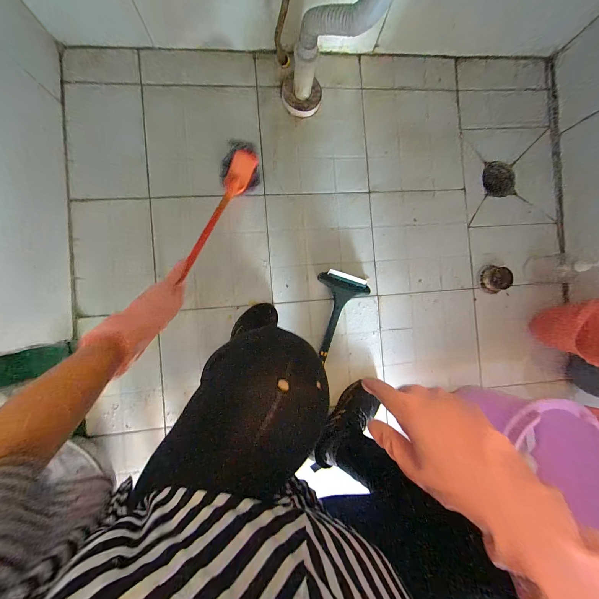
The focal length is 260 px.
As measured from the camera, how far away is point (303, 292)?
0.714m

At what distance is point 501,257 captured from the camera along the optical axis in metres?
0.831

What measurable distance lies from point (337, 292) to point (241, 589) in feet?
1.948

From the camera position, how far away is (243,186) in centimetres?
66.7

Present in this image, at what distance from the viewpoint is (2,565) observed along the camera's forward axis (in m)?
0.154

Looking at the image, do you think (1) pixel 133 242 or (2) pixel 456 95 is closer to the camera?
(1) pixel 133 242

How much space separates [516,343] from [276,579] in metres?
0.927

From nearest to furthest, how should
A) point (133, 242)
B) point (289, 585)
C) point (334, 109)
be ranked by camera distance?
1. point (289, 585)
2. point (133, 242)
3. point (334, 109)

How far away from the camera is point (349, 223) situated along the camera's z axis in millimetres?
738

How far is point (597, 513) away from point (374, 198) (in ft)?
3.033

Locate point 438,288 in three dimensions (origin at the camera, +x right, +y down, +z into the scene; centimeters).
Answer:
(41.7, -3.2, 76.9)

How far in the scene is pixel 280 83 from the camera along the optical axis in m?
0.704

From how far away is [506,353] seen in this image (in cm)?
80.0

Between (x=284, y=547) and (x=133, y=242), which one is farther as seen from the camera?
(x=133, y=242)

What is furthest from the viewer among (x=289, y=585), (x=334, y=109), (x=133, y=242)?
(x=334, y=109)

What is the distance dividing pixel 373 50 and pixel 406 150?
303 millimetres

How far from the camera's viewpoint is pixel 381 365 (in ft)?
2.427

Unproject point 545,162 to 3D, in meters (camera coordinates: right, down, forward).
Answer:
(0.812, -0.452, 0.844)

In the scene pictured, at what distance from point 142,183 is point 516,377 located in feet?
4.058

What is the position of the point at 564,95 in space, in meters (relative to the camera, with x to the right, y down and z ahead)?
(0.879, -0.679, 0.849)

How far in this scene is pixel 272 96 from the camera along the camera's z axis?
712mm

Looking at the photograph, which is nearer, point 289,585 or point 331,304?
point 289,585

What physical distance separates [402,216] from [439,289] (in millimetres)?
246
